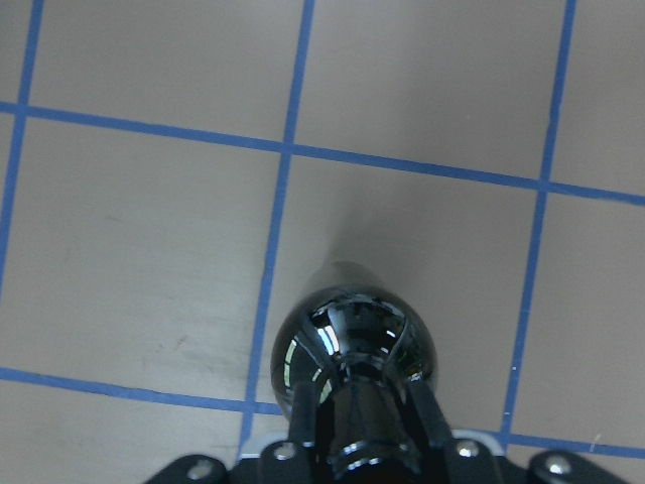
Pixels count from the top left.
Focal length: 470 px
Depth-wise, which is further back, point (281,146) or point (421,418)?
=> point (281,146)
How far from the camera would you say point (470,83) is (centimetres)? Digits only.
=> 43
Quick one: depth of point (620,214) (centimetres)? Digits only.
=> 44
is point (411,235) closer than 23 centimeters to the camera
=> no
